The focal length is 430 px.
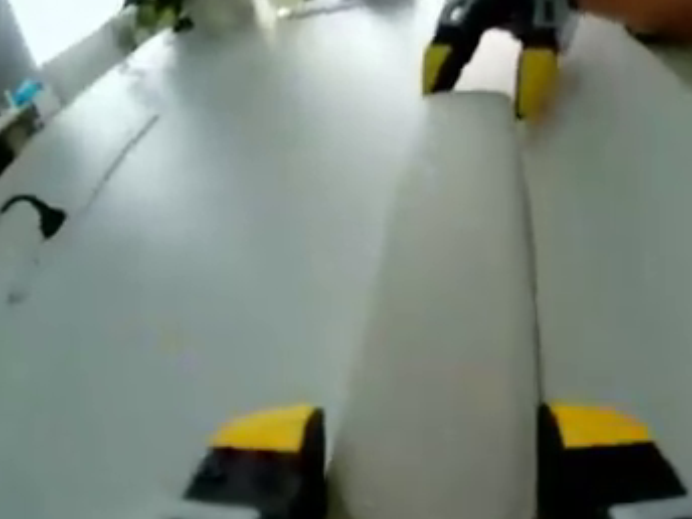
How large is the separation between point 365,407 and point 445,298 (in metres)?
0.047

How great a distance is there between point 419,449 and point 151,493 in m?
0.129

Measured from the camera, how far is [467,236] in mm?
155

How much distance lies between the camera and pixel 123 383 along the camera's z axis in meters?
0.201

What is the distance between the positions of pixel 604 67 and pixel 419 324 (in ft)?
0.969

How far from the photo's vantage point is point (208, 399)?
0.180 meters

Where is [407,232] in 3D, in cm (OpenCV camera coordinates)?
(2.4, -1.1, 16.5)

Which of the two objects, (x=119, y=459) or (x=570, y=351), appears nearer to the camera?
(x=570, y=351)

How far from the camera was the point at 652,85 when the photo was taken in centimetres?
24.2

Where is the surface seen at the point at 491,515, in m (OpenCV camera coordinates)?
(0.033, 0.067, 0.089)

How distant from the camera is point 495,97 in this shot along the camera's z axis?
0.228m

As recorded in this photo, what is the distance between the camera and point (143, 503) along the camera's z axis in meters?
0.150

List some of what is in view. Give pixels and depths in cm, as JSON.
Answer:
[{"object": "white table", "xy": [161, 351], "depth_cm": 20.9}, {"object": "case", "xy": [443, 322], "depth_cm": 13.6}]

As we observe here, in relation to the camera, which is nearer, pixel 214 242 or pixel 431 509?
pixel 431 509

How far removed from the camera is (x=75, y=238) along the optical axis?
0.338m

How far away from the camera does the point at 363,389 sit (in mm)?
127

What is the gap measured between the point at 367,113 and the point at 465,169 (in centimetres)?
15.8

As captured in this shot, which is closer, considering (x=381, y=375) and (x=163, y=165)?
(x=381, y=375)
